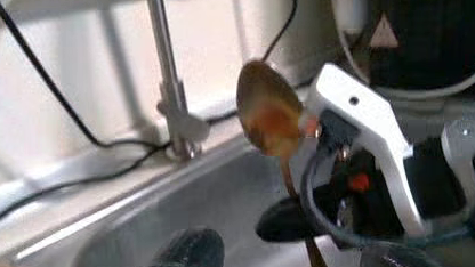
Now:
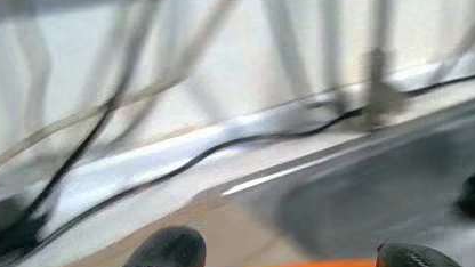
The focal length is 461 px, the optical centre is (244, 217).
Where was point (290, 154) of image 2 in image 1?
[99, 199]
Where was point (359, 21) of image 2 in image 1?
[150, 53]
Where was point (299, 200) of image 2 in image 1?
[108, 247]
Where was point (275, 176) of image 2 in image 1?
[81, 226]
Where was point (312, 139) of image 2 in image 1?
[123, 179]
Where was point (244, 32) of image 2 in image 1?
[19, 78]
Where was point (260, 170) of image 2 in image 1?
[64, 222]
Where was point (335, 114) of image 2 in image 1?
[147, 149]
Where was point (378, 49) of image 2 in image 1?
[171, 79]
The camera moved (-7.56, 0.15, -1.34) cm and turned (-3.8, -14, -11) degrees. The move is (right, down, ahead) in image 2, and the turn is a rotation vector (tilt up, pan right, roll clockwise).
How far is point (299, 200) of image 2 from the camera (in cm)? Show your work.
Match in image 1: (108, 247)
Lens distortion: small
Corrected for the turn = (108, 247) rotated by (3.8, 14, 11) degrees = (224, 201)
Shift in x = 224 - 299 = -75 px
Pixels from centre = 224 - 244 = -20 px
Depth = (focal length · move right - pixels from centre · move ahead) / shift = (461 · (-7.56) - (-20) · (-1.34)) / (-75) = (-3485.16 - 26.8) / (-75) = -3511.96 / (-75) = 46.8 cm
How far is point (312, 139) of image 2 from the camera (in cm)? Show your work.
Match in image 1: (123, 179)
Lens distortion: small
Corrected for the turn = (123, 179) rotated by (3.8, 14, 11) degrees = (249, 138)
Shift in x = 249 - 312 = -63 px
Pixels from centre = 249 - 244 = 5 px
Depth = (focal length · move right - pixels from centre · move ahead) / shift = (461 · (-7.56) - 5 · (-1.34)) / (-63) = (-3485.16 - (-6.7)) / (-63) = -3478.46 / (-63) = 55.2 cm
